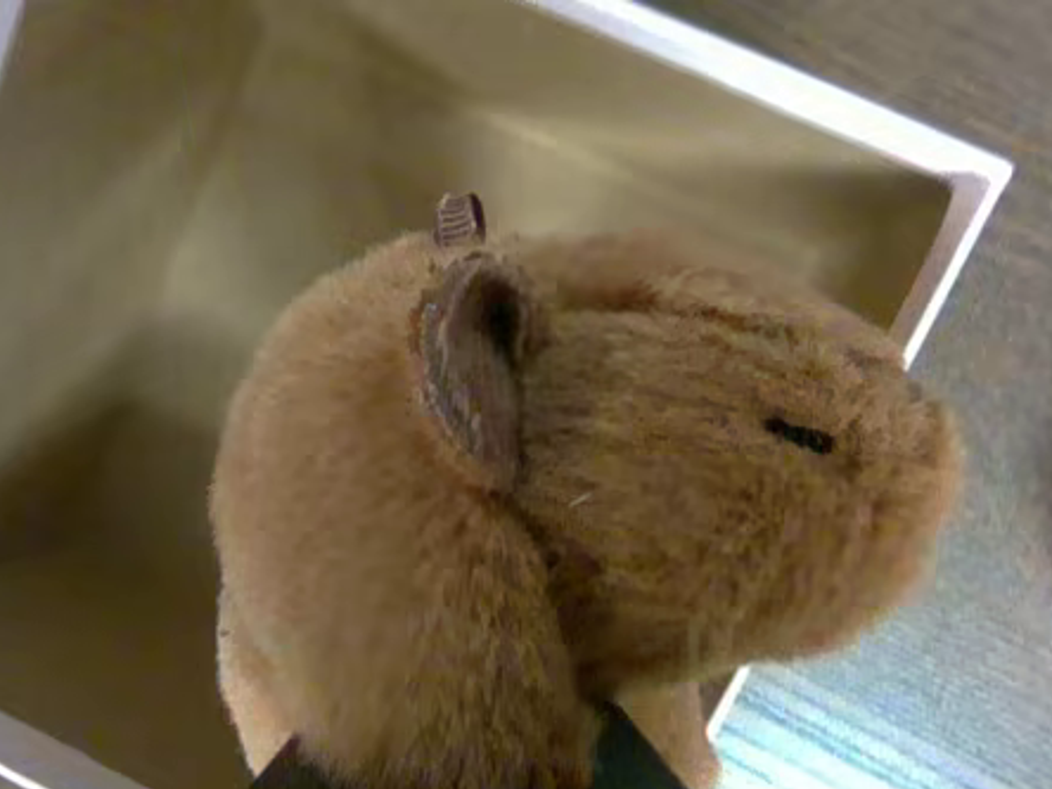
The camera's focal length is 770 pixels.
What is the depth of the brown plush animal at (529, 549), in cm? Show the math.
Real size ~ 6.4 cm
Edges: (223, 436), (810, 653)
Size in pixels = sqrt((810 - 223)**2 + (653 - 436)**2) = 626 px
Depth = focal length * real size / size in pixels = 770 * 6.4 / 626 = 7.9 cm
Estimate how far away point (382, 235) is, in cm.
24.4
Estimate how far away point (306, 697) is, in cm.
7.1
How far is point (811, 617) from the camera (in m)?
0.074
